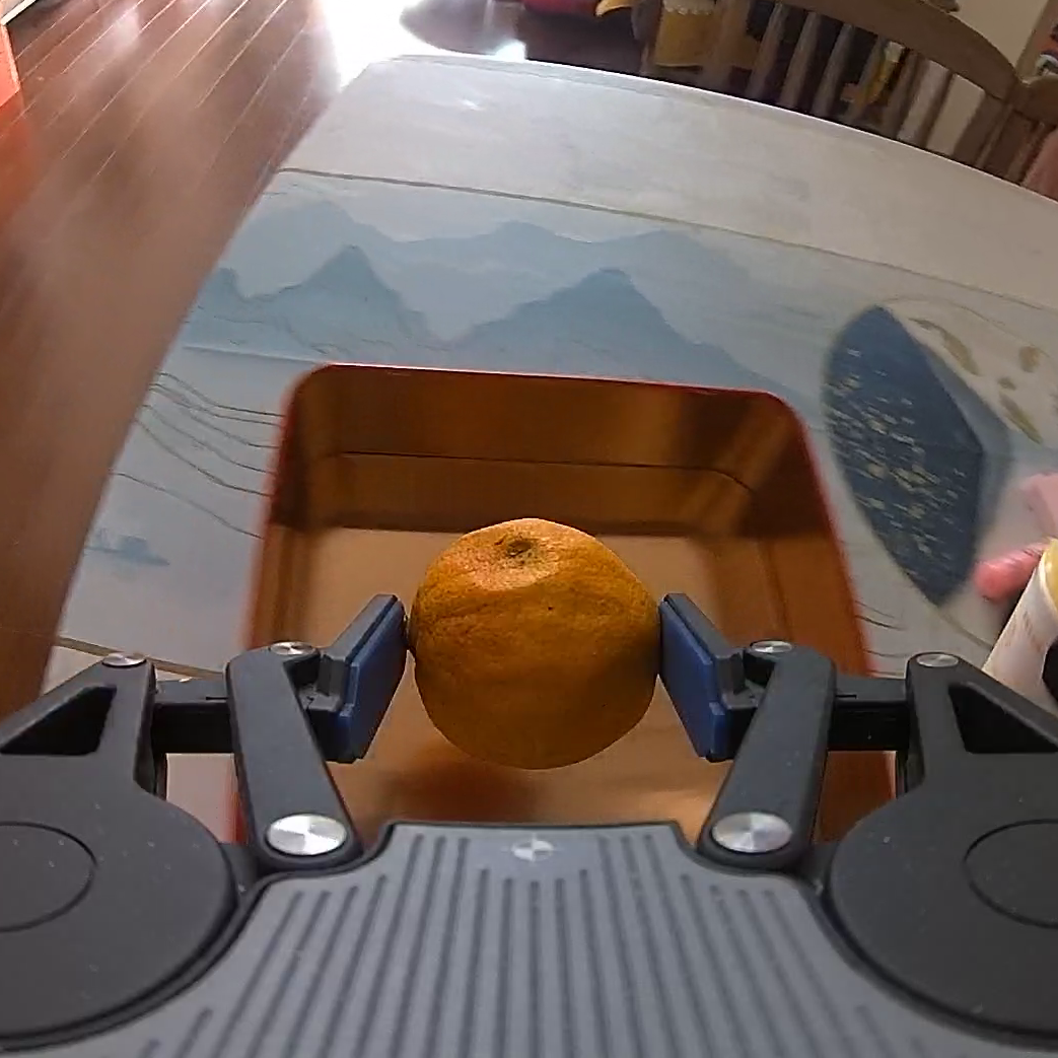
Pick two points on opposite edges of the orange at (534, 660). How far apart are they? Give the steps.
Physical size: about 5.0 cm
Opposite edges: (534, 519), (534, 768)
Size in the image = 768 - 519 = 249 px
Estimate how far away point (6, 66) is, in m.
1.619
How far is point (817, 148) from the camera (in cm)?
52.7
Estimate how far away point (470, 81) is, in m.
0.506
